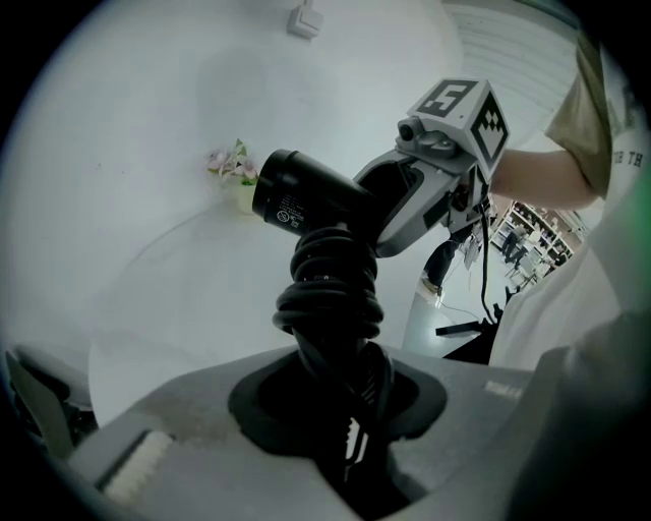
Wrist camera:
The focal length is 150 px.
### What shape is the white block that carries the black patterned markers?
Roughly a cube

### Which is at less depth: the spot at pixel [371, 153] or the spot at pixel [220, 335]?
The spot at pixel [220, 335].

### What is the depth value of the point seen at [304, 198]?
11.4 cm.

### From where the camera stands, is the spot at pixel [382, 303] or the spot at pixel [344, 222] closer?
The spot at pixel [344, 222].

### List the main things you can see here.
There is a black device with a wrapped cord, a marked piece of equipment, a person's arm, a small pot of flowers, and shelves in the background.

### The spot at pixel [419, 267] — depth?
31.6 cm.

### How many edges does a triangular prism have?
A triangular prism has nine edges.

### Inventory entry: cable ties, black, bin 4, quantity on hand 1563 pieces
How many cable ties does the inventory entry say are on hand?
The entry lists 1563 pieces on hand.

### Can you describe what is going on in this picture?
A wide-angle wrist view shows a black device with a cord wrapped around its lower part, standing upright in front of the camera. Behind it are a pale wall and some flowers, and a person's arm reaches in from the right near a piece of equipment with black and white markers. Part of a room with shelves shows in the background.

